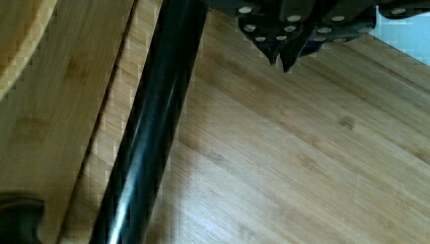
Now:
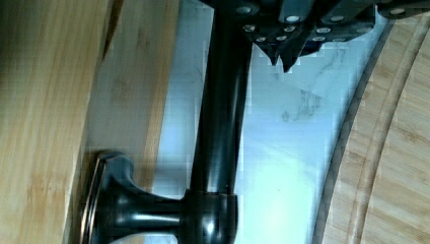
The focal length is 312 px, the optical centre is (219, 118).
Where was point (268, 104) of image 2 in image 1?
out of view
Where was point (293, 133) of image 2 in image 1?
out of view
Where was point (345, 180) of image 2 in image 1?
out of view
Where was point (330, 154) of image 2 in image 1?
out of view
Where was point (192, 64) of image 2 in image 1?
out of view
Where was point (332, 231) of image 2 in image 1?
out of view
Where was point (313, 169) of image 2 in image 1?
out of view
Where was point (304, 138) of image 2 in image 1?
out of view
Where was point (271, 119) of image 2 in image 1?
out of view
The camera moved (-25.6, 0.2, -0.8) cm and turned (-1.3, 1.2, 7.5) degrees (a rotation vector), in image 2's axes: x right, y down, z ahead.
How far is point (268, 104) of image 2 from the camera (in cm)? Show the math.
Match in image 1: out of view, so can't triangulate
Estimated depth ~ 23.9 cm
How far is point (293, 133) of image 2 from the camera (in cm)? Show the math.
Match in image 1: out of view, so can't triangulate
Estimated depth ~ 23.6 cm
